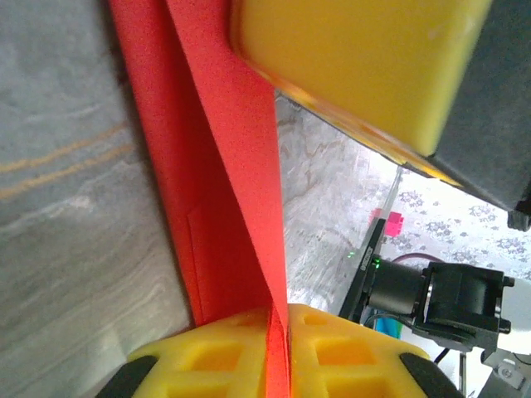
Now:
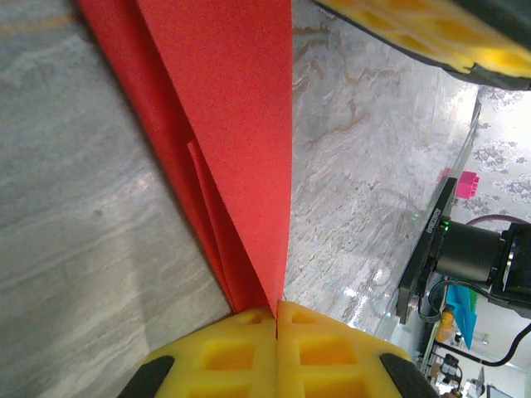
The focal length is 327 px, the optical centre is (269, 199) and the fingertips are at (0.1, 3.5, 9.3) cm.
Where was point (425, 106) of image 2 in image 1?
[362, 164]
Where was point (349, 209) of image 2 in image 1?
[301, 260]
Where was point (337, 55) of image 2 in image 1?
[300, 138]
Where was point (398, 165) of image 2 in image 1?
[340, 216]
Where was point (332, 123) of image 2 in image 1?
[293, 192]
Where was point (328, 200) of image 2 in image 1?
[286, 255]
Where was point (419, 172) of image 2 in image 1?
[356, 219]
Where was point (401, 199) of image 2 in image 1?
[341, 243]
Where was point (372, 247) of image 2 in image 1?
[318, 290]
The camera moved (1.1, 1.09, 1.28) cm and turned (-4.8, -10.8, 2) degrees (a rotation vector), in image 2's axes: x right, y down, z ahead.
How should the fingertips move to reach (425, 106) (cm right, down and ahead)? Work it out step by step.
Match in image 1: (362, 164)
Lens distortion: small
Without the rotation = (362, 164) rotated by (4.8, 10.8, -2) degrees = (433, 127)
Shift in y = 127 − 106 = 21 px
Pixels from centre = 127 − 199 = -72 px
Depth = (focal length × move down − pixels from centre × move ahead) ÷ shift = (327 × 1.09 − (-72) × 1.28) ÷ 21 = (356.43 − (-92.16)) ÷ 21 = 448.59 ÷ 21 = 21.4 cm
Right of the camera = (x − centre x) × depth ÷ focal length = (425 − 269) × 21.4 ÷ 327 = 10.2 cm
Down from the camera = (y − centre y) × depth ÷ focal length = (106 − 199) × 21.4 ÷ 327 = -6.1 cm
From the fingertips = (right, down, depth) − fingertips = (10.2, -6.1, 21.4) − (0.1, 3.5, 9.3) = (10.1, -9.6, 12.1) cm
Between the fingers? no
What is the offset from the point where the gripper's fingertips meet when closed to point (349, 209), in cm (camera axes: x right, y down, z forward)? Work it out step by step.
Match in image 1: (301, 260)
Lens distortion: small
Without the rotation = (301, 260) rotated by (4.8, 10.8, -2) degrees = (366, 231)
Shift in y = 231 − 209 = 22 px
Pixels from centre = 231 − 199 = 32 px
Depth = (focal length × move down − pixels from centre × move ahead) ÷ shift = (327 × 1.09 − 32 × 1.28) ÷ 22 = (356.43 − 40.96) ÷ 22 = 315.47 ÷ 22 = 14.3 cm
Right of the camera = (x − centre x) × depth ÷ focal length = (349 − 269) × 14.3 ÷ 327 = 3.5 cm
Down from the camera = (y − centre y) × depth ÷ focal length = (209 − 199) × 14.3 ÷ 327 = 0.4 cm
From the fingertips = (right, down, depth) − fingertips = (3.5, 0.4, 14.3) − (0.1, 3.5, 9.3) = (3.4, -3.1, 5.0) cm
Between the fingers? no
